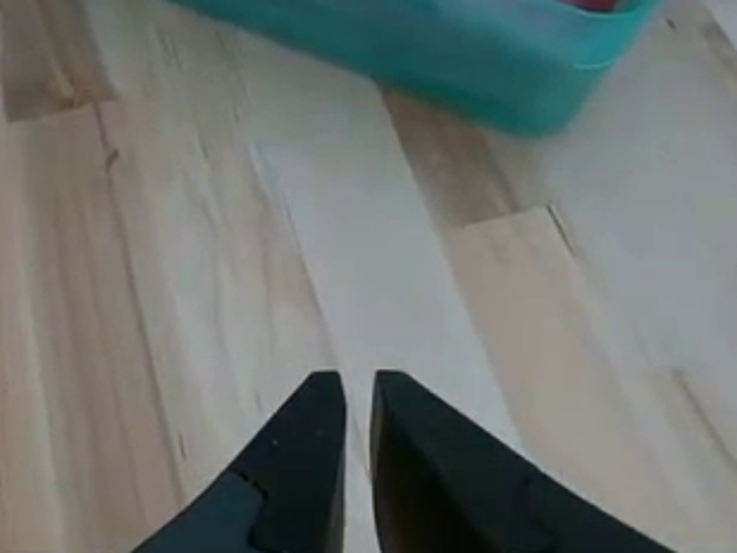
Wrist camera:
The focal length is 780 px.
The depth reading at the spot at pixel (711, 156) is 0.279m.
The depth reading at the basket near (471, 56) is 0.250m.
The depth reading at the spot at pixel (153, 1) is 0.296m.
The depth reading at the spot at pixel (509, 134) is 0.277m.
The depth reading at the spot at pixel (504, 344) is 0.243m.
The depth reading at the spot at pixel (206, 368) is 0.233m.
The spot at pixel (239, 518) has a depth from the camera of 0.064m.
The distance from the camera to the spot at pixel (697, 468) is 0.231m.
